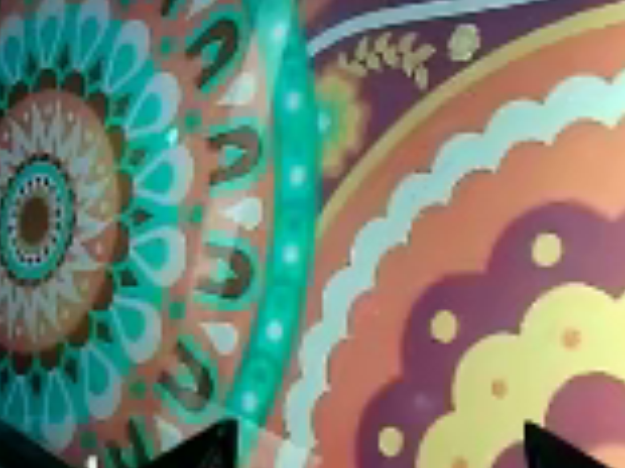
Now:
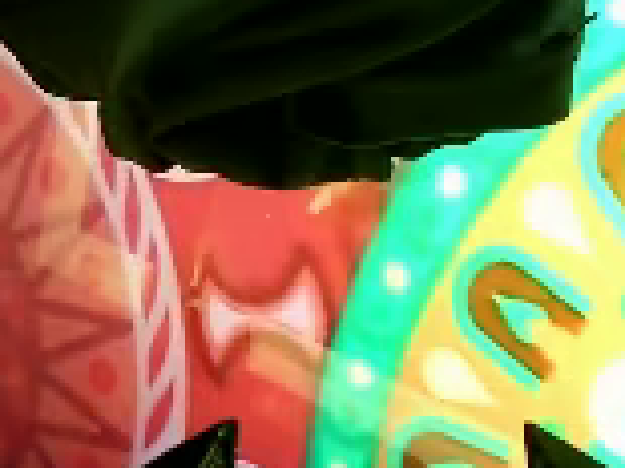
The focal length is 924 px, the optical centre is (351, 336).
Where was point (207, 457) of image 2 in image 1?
on the gripper
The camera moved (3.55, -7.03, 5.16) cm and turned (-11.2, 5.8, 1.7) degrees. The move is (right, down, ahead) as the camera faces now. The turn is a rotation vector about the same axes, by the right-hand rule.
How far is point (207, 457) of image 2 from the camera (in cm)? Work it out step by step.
In image 1: it moves with the camera, so can't triangulate
Estimated depth ≈ 14.9 cm
